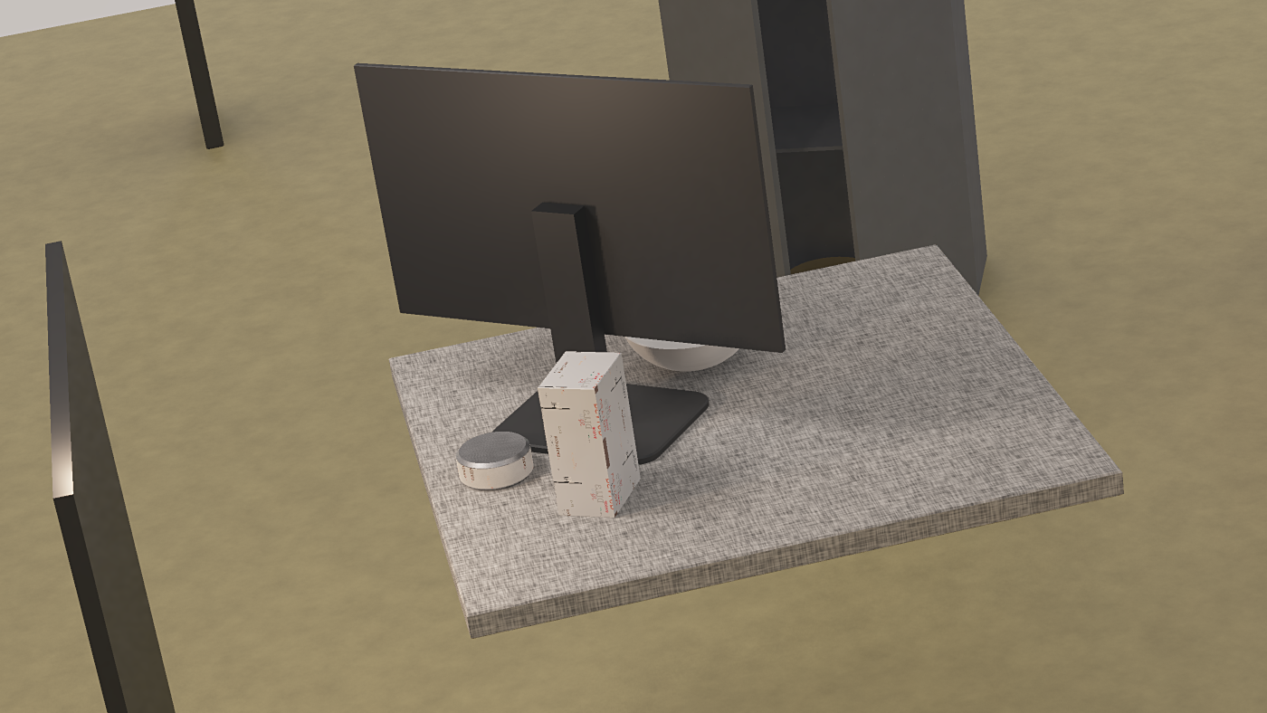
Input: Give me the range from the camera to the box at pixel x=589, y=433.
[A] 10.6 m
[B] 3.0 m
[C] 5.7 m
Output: [B] 3.0 m
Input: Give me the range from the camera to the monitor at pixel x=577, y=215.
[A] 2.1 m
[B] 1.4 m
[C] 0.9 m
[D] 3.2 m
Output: [D] 3.2 m
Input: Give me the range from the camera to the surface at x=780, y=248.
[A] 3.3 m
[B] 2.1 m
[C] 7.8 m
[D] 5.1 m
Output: [D] 5.1 m
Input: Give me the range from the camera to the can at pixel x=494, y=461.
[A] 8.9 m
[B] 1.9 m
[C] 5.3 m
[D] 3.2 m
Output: [D] 3.2 m
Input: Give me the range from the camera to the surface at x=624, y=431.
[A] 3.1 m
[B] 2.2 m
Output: [A] 3.1 m
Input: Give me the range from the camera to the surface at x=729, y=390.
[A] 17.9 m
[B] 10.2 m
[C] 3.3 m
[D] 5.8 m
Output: [C] 3.3 m
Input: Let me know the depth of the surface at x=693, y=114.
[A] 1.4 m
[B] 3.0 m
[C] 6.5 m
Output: [B] 3.0 m
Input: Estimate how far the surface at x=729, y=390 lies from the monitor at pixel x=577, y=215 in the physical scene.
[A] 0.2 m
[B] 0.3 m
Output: [B] 0.3 m
